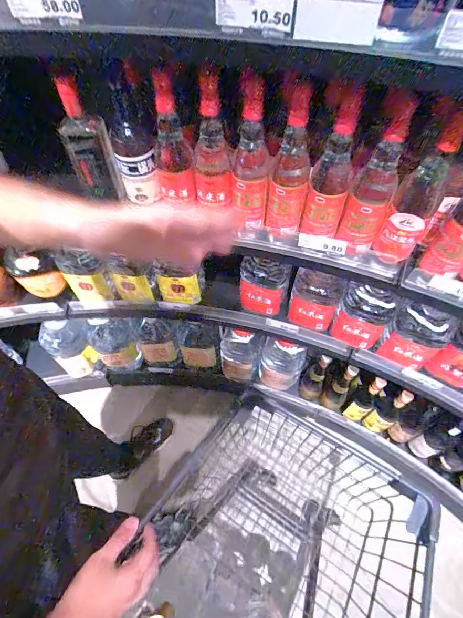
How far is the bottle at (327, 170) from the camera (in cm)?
56.5
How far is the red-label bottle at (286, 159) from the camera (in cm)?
58.4
